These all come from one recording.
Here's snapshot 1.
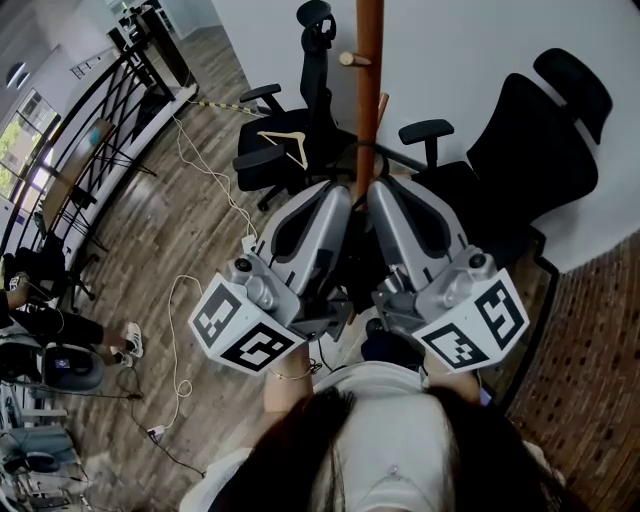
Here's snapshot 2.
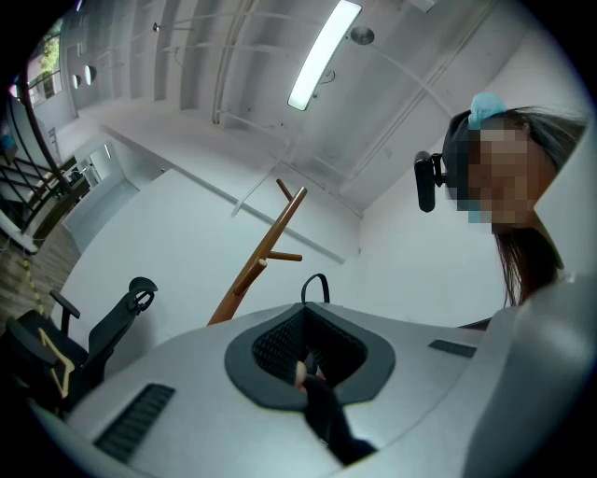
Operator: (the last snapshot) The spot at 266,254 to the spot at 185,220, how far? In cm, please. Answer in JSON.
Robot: {"result_cm": 120}
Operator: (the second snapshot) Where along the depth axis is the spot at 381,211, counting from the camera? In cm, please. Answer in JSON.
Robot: {"result_cm": 163}
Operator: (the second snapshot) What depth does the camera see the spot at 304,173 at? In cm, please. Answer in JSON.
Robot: {"result_cm": 195}
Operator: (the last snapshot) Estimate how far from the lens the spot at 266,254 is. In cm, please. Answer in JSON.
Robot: {"result_cm": 33}
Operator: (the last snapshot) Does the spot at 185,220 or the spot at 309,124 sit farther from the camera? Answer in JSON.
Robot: {"result": "spot at 309,124"}
